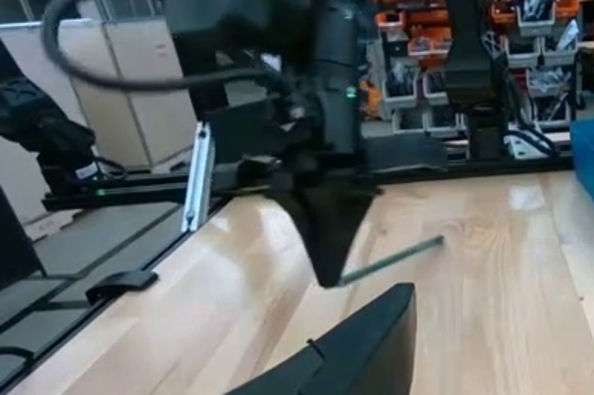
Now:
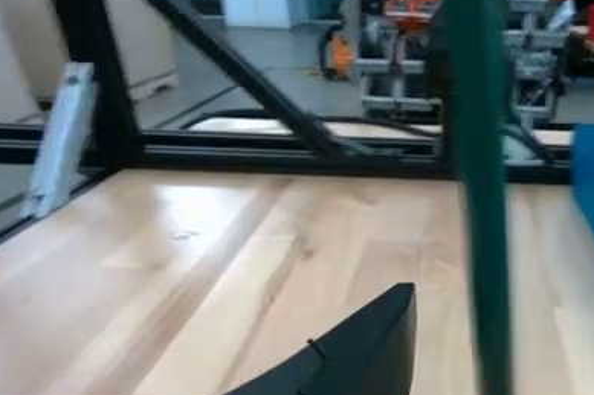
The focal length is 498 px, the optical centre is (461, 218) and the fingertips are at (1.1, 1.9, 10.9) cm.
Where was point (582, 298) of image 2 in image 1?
[587, 241]
